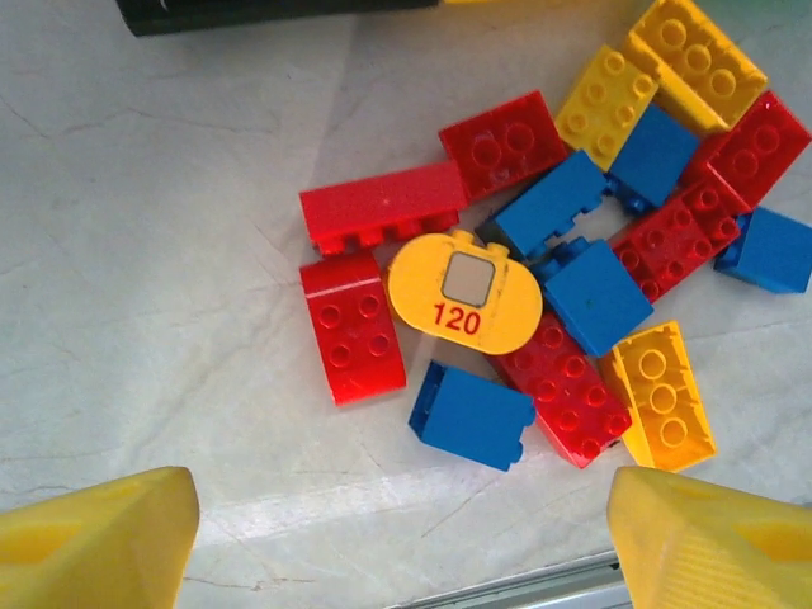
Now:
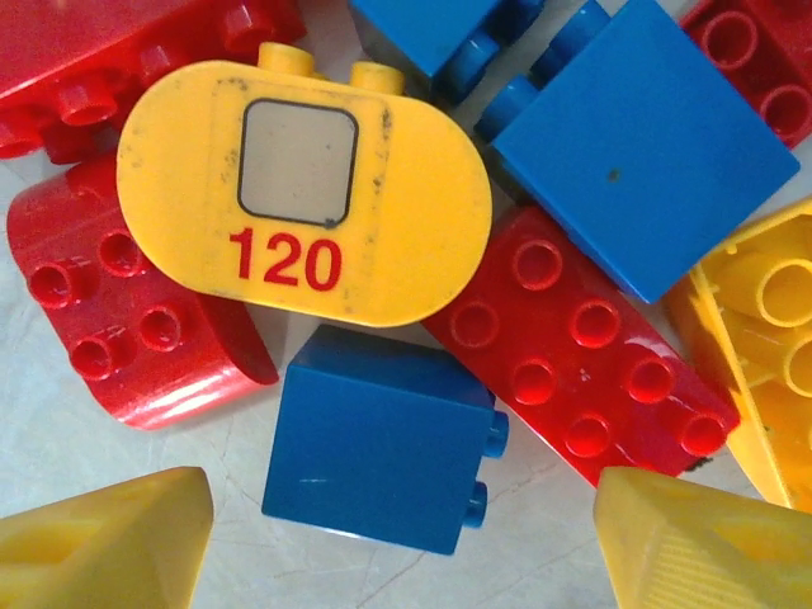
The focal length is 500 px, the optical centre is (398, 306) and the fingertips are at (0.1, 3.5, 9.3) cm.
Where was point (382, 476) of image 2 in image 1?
[480, 425]
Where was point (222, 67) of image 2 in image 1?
[444, 237]
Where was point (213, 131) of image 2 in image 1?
[437, 261]
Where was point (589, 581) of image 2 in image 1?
[553, 526]
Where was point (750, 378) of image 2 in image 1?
[637, 402]
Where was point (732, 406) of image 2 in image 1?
[628, 415]
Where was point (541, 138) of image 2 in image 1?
[563, 286]
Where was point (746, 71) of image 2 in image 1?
[635, 271]
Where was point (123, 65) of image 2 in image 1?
[396, 227]
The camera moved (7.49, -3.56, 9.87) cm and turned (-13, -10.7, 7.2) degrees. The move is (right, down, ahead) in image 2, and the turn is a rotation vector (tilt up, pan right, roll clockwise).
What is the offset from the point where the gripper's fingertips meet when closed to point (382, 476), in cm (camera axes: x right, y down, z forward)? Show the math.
Match in image 1: (480, 425)
Lens distortion: small
Corrected for the turn = (480, 425) rotated by (13, 10.7, -7.2) degrees = (585, 295)
Shift in x = 585 - 382 = 203 px
Pixels from centre = 585 - 398 = 187 px
Depth = (focal length * move right - pixels from centre * move ahead) / shift = (500 * 7.49 - 187 * 9.87) / 203 = (3745 - 1845.69) / 203 = 1899.31 / 203 = 9.4 cm
Right of the camera = (x - centre x) * depth / focal length = (382 - 398) * 9.4 / 500 = -0.3 cm
Down from the camera = (y - centre y) * depth / focal length = (476 - 306) * 9.4 / 500 = 3.2 cm
From the fingertips = (right, down, depth) - fingertips = (-0.3, 3.2, 9.4) - (0.1, 3.5, 9.3) = (-0.4, -0.3, 0.1) cm
Would the fingertips close on that exact spot? yes
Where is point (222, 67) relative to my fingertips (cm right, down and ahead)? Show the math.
Match in image 1: (444, 237)
Lens distortion: small
Corrected for the turn = (444, 237) rotated by (13, 10.7, -7.2) degrees = (529, 99)
Shift in x = 529 - 222 = 307 px
Pixels from centre = 529 - 398 = 131 px
Depth = (focal length * move right - pixels from centre * move ahead) / shift = (500 * 7.49 - 131 * 9.87) / 307 = (3745 - 1292.97) / 307 = 2452.03 / 307 = 8.0 cm
Right of the camera = (x - centre x) * depth / focal length = (222 - 398) * 8.0 / 500 = -2.8 cm
Down from the camera = (y - centre y) * depth / focal length = (67 - 306) * 8.0 / 500 = -3.8 cm
From the fingertips = (right, down, depth) - fingertips = (-2.8, -3.8, 8.0) - (0.1, 3.5, 9.3) = (-2.9, -7.3, -1.3) cm
Would the fingertips close on that exact spot? no
